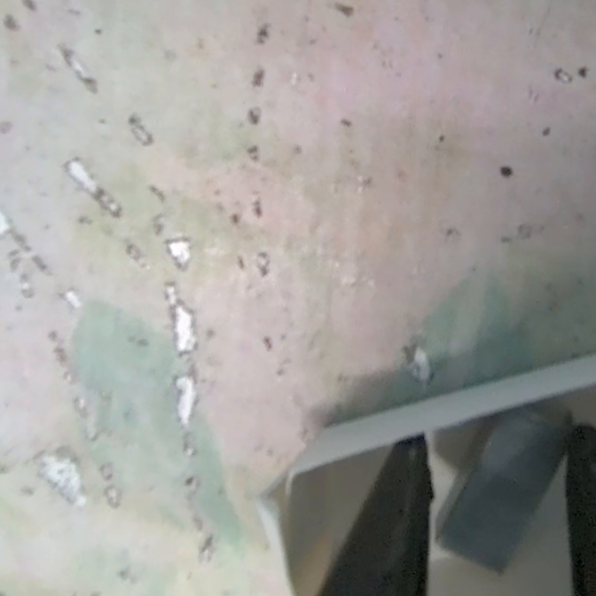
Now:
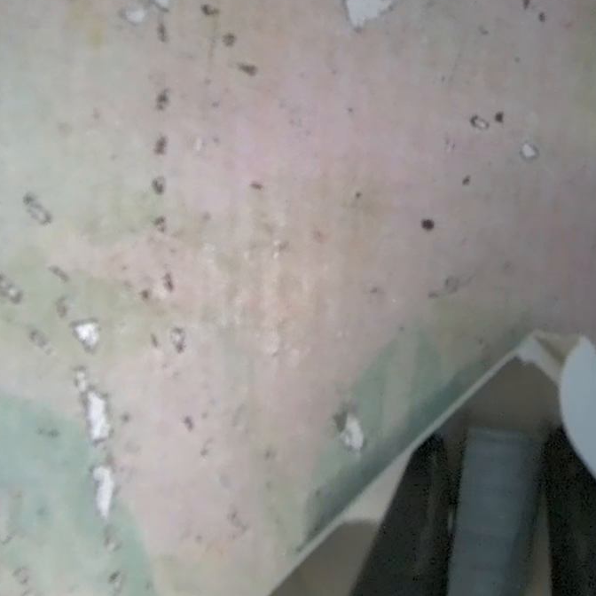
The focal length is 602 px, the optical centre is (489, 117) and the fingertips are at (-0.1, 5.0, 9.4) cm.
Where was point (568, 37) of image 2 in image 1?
out of view
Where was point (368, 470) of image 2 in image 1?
[433, 400]
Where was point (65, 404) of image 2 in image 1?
[155, 316]
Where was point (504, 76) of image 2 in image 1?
[590, 32]
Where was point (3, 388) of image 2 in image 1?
[99, 295]
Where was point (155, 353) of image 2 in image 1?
[241, 274]
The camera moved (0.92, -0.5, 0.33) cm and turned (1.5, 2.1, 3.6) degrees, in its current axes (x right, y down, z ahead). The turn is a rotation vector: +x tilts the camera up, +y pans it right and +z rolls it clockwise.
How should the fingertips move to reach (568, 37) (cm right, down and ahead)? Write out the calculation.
Same point in image 1: out of view, so can't triangulate
Depth ≈ 9.0 cm
Right of the camera = (x − centre x) × depth ÷ focal length = (568 − 489) × 9.0 ÷ 602 = 1.2 cm
Down from the camera = (y − centre y) × depth ÷ focal length = (37 − 117) × 9.0 ÷ 602 = -1.2 cm
Offset = (right, down, depth) − fingertips = (1.2, -1.2, 9.0) − (-0.1, 5.0, 9.4) = (1.3, -6.2, -0.4) cm
Between the fingers? no
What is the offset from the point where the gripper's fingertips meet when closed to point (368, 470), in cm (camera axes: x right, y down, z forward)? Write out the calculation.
Same point in image 1: (433, 400)
Lens distortion: small
Without the rotation = (433, 400) rotated by (-1.5, -2.1, -3.6) degrees = (429, 424)
Parallax in x = 429 − 368 = 61 px
Pixels from centre = 429 − 489 = -60 px
Depth = (focal length × move right − pixels from centre × move ahead) ÷ parallax = (602 × 0.92 − (-60) × 0.33) ÷ 61 = (553.84 − (-19.8)) ÷ 61 = 573.64 ÷ 61 = 9.4 cm
Right of the camera ≈ -1.9 cm
Down from the camera ≈ 5.2 cm
Offset = (right, down, depth) − fingertips = (-1.9, 5.2, 9.4) − (-0.1, 5.0, 9.4) = (-1.8, 0.2, 0.0) cm
Between the fingers? yes
